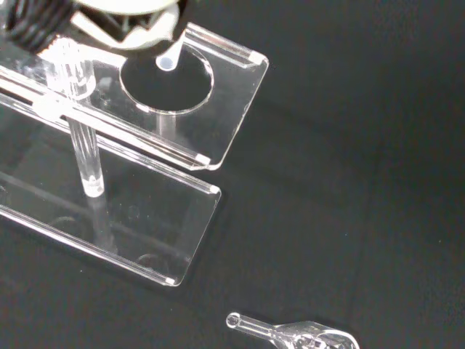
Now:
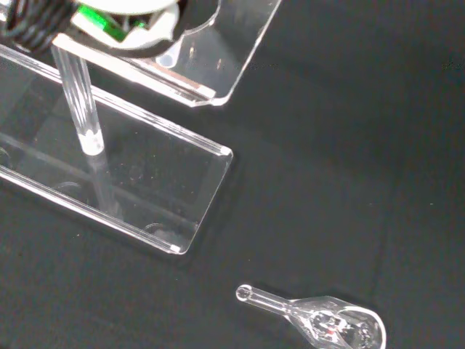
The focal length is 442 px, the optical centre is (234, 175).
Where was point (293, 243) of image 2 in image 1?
[276, 273]
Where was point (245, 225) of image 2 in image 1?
[233, 257]
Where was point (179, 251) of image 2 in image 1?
[173, 284]
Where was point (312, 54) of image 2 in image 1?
[290, 99]
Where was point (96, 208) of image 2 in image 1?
[97, 245]
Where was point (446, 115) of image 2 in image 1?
[411, 153]
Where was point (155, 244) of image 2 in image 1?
[151, 277]
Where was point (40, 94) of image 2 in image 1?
[44, 141]
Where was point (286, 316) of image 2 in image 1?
[272, 341]
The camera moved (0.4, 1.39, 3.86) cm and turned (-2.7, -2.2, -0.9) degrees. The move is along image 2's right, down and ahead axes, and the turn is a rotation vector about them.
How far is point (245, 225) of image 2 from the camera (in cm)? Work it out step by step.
Same point in image 1: (233, 257)
Lens distortion: small
With the camera's turn undone = (233, 257) rotated by (2.7, 2.2, 0.9) degrees = (249, 236)
Disparity in y = 236 − 225 = 11 px
Pixels from centre = 236 − 175 = 61 px
Depth = (focal length × move down − pixels from centre × move ahead) ÷ disparity = (442 × 1.39 − 61 × 3.86) ÷ 11 = (614.38 − 235.46) ÷ 11 = 378.92 ÷ 11 = 34.4 cm
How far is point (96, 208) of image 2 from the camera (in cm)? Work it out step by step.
Same point in image 1: (97, 245)
Lens distortion: small
With the camera's turn undone = (97, 245) rotated by (2.7, 2.2, 0.9) degrees = (115, 221)
Disparity in x = 115 − 96 = 19 px
Pixels from centre = 115 − 234 = -119 px
Depth = (focal length × move right − pixels from centre × move ahead) ÷ disparity = (442 × 0.4 − (-119) × 3.86) ÷ 19 = (176.8 − (-459.34)) ÷ 19 = 636.14 ÷ 19 = 33.5 cm
